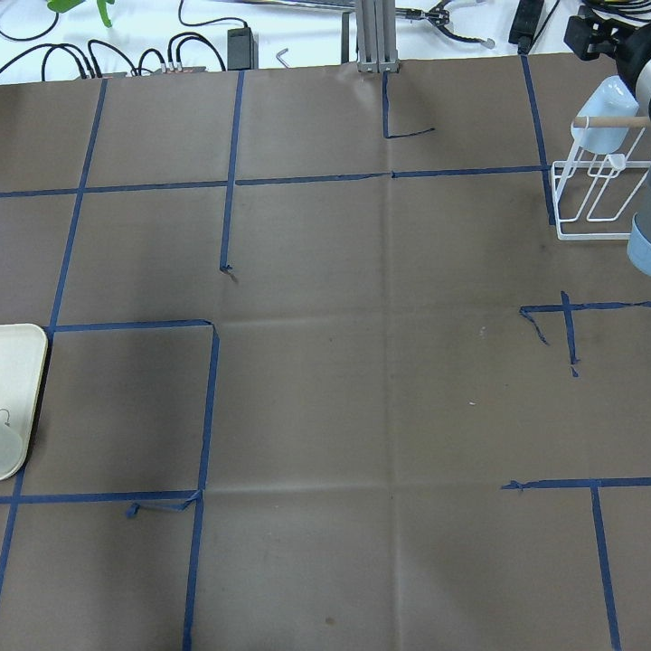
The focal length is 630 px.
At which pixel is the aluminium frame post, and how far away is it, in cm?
(376, 20), 97.5 cm
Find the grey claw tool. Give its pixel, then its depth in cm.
(438, 15), 121.4 cm
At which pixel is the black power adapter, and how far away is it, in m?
(242, 50), 1.202 m
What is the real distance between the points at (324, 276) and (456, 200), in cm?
23.2
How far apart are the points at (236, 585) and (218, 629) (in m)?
0.05
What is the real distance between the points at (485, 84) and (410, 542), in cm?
73.6
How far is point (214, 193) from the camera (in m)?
0.99
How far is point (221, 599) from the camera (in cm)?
74.4
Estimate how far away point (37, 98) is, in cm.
109.5
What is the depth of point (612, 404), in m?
0.82
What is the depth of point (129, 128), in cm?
105.0
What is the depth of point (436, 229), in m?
0.94
